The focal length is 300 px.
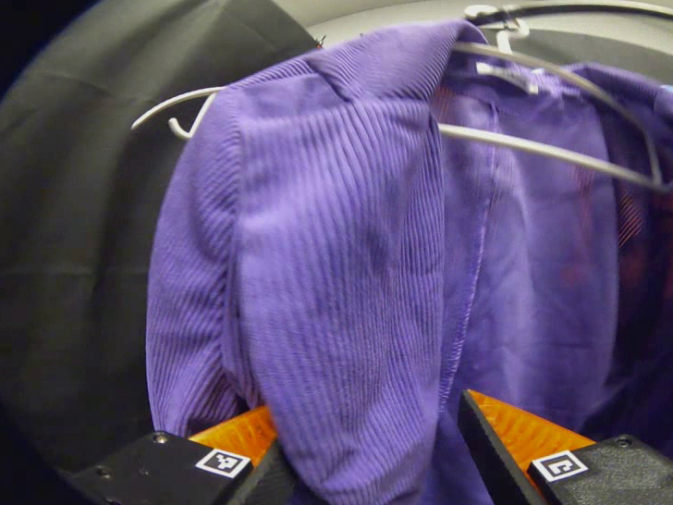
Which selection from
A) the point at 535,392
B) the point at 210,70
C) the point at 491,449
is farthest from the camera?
the point at 210,70

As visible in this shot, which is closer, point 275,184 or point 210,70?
point 275,184

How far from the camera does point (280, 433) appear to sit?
8.5cm

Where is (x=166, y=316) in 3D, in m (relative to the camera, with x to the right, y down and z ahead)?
(-0.076, 0.030, 0.112)

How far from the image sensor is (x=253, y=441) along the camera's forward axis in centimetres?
8.7

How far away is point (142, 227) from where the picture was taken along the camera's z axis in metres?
0.469

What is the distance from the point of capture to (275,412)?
0.086 m

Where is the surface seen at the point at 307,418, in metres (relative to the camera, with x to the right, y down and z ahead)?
(-0.013, 0.063, 0.086)

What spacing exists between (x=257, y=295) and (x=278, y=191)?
3.8 centimetres

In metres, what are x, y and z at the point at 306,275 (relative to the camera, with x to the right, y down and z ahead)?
(-0.009, 0.008, 0.090)

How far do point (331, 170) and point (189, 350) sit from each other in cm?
10.1

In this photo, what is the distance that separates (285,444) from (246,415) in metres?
0.026

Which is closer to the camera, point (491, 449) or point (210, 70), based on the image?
point (491, 449)

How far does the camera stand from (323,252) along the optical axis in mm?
91

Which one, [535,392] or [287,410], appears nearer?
[287,410]

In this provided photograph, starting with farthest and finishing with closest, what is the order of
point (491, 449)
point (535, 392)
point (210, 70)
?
point (210, 70), point (535, 392), point (491, 449)

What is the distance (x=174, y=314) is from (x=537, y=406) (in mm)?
230

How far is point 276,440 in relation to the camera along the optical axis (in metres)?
0.089

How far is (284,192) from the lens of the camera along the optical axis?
95mm

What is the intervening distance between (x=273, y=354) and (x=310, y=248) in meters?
0.040

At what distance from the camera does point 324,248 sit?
9.1 centimetres

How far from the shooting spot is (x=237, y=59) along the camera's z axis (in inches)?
20.80
